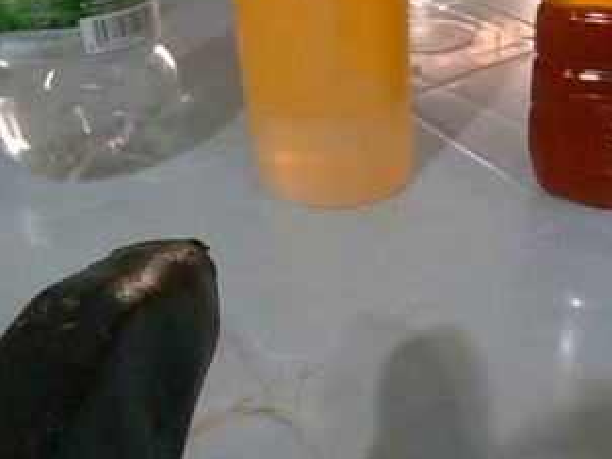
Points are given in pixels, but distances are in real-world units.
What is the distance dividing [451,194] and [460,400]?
3.75 inches

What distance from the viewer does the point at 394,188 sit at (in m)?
0.256

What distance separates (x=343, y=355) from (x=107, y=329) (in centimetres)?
12.0

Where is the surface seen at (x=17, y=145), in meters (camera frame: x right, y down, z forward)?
(-0.091, -0.027, 0.281)

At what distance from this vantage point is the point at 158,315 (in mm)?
85

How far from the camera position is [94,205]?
269 millimetres

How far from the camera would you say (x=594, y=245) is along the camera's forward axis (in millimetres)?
222

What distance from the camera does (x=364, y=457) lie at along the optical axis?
0.533ft

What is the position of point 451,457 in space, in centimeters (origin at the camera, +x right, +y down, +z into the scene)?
(2.9, 4.5, 16.0)

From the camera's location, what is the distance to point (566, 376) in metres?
0.176

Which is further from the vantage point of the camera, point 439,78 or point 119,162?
point 439,78

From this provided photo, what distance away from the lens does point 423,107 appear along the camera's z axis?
31.5 centimetres

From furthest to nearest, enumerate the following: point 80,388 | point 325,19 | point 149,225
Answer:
point 149,225 → point 325,19 → point 80,388

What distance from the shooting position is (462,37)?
387 millimetres

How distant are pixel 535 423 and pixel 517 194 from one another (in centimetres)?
10.1

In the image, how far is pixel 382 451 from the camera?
163 millimetres

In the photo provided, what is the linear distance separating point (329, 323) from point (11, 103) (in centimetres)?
13.2

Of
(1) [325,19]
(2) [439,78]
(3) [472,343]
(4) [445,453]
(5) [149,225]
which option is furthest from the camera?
(2) [439,78]

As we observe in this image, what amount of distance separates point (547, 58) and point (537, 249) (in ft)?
0.180

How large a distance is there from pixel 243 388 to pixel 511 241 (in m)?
0.089

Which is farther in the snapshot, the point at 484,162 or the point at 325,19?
the point at 484,162

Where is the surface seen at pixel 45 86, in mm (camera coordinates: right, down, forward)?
(-78, -43, 266)

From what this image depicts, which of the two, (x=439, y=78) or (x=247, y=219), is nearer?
(x=247, y=219)
